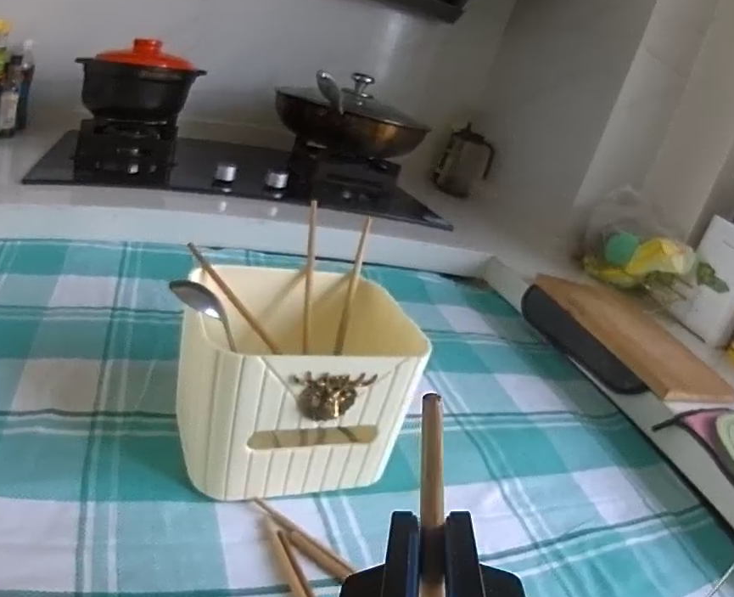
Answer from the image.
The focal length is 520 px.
The additional distance from the camera to the pot at pixel (138, 83), beyond the cream utensil holder at pixel (299, 389), is 45.8 centimetres.
The depth of the spot at (484, 526) is 39.2 centimetres.
The estimated depth of the spot at (556, 177) from the camera is 109.6 centimetres.
Comparing the spot at (133, 155) with the spot at (149, 508), the object at greater depth is the spot at (133, 155).
Measured in 3D, the distance from the cream utensil holder at pixel (299, 389) to the spot at (149, 508) is 13.9 centimetres.
The camera's distance to the spot at (512, 496) is greater than its distance to the spot at (202, 381) by 12.0 centimetres.
The photo places the spot at (482, 126) at a depth of 134.8 centimetres.
From the spot at (512, 496) to the pot at pixel (138, 83) it is 83.3 centimetres.
